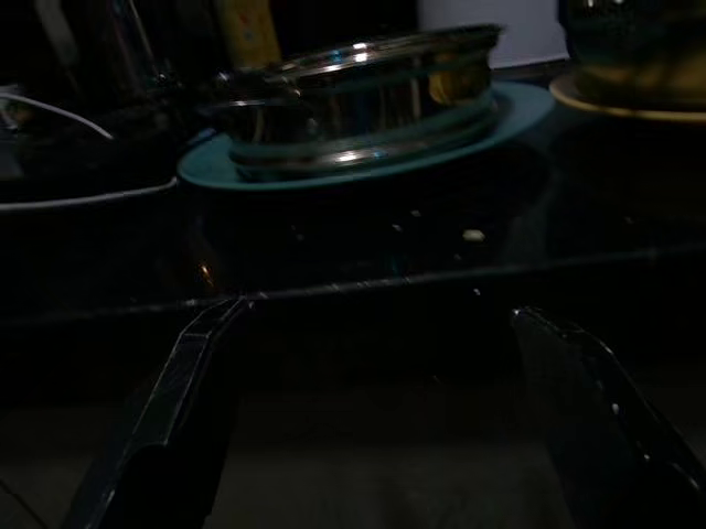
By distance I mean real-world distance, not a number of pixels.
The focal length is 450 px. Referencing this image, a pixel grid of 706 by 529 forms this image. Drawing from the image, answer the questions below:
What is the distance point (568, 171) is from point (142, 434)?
20.5cm

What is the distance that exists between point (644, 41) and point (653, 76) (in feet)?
0.052

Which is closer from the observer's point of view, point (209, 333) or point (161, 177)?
point (209, 333)

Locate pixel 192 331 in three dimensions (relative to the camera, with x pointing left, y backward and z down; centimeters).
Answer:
(3.1, -8.4, 1.4)

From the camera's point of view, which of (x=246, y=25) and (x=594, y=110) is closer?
(x=594, y=110)

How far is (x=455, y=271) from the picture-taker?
15.3cm

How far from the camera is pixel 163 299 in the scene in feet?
0.578

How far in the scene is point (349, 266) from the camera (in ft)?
0.564

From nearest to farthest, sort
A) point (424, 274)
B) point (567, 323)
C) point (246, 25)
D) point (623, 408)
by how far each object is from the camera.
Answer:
point (623, 408)
point (567, 323)
point (424, 274)
point (246, 25)

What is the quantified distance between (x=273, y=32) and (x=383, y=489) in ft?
1.747

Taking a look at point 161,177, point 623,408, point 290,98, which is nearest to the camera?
point 623,408

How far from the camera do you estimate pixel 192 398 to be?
0.069 metres

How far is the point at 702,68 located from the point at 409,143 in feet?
0.403

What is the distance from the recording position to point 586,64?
22.8cm

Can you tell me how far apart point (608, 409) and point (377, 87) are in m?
0.169

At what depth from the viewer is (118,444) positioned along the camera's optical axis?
6.2 centimetres

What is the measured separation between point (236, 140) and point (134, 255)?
0.261ft

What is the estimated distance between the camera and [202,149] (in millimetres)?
312

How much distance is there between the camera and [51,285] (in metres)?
0.210

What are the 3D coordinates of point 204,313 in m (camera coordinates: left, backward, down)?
(0.031, -0.091, 0.011)

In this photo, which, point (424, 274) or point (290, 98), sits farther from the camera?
point (290, 98)

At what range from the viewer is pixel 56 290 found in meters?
0.203

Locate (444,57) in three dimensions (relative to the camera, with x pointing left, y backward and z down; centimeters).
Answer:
(-4.1, -20.0, -9.2)
